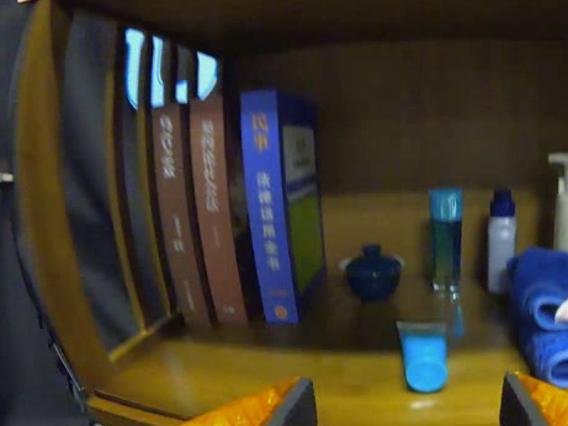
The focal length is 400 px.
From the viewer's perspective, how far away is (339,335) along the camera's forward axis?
0.381 m

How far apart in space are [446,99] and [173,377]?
0.492m

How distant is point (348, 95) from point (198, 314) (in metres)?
0.375

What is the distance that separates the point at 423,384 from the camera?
0.874ft

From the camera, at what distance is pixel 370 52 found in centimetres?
50.7

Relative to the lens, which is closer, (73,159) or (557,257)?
(557,257)

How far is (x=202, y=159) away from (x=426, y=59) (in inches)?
12.87

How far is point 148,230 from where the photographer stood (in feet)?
1.426

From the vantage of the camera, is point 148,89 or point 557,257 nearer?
point 557,257

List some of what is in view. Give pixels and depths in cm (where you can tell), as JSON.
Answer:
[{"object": "white-and-blue bottle", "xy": [502, 241], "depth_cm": 42.2}, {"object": "dark blue lidded bowl", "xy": [371, 272], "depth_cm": 45.9}, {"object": "light blue tube", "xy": [423, 355]}, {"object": "shelf-like countertop", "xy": [228, 381], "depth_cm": 31.6}, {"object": "teal bottle", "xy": [446, 239], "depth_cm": 44.6}]

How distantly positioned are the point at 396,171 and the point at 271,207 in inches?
8.10

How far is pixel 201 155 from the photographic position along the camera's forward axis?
0.421m

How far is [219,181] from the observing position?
1.381ft

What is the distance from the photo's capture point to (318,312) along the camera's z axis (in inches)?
17.60

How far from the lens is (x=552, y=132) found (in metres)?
0.442

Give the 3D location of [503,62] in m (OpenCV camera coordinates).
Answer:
(0.277, -0.240, 0.448)

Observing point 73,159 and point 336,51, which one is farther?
point 73,159

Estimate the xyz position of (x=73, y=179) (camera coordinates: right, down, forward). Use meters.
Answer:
(-0.529, -0.094, 0.891)
